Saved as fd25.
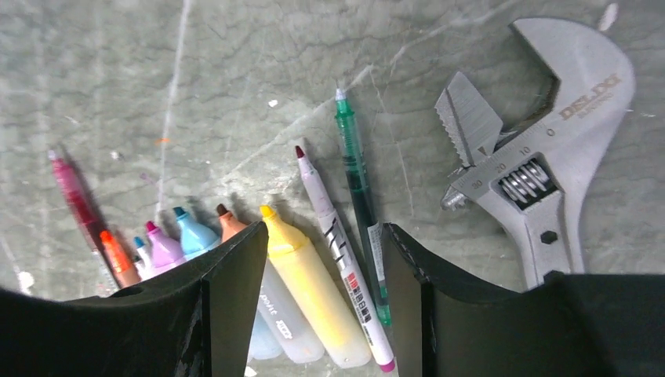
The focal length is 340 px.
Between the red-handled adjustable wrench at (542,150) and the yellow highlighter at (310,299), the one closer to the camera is the red-handled adjustable wrench.
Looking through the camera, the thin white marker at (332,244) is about 164 millimetres away.
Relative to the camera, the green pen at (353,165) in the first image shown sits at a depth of 147 millimetres.
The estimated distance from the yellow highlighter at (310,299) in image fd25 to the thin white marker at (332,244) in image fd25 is 34 millimetres.
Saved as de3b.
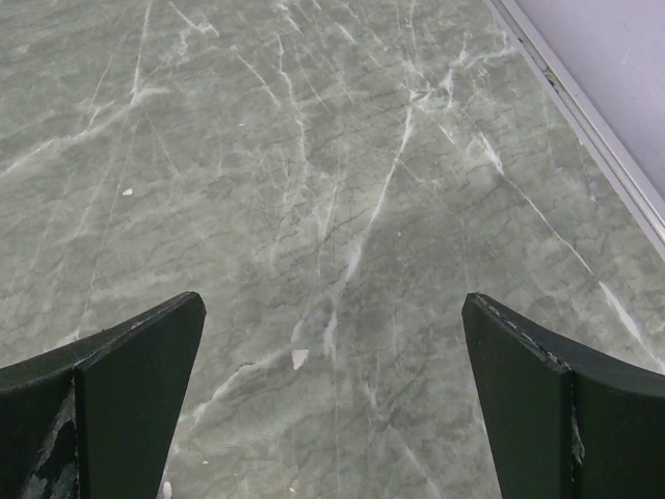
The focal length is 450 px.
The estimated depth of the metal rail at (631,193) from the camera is 250 millimetres.
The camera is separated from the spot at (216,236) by 238 millimetres.
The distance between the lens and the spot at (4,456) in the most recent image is 67 millimetres.
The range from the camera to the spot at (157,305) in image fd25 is 59 millimetres.
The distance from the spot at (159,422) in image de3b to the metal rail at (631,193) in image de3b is 265 millimetres.
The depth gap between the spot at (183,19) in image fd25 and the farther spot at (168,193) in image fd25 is 38 millimetres.
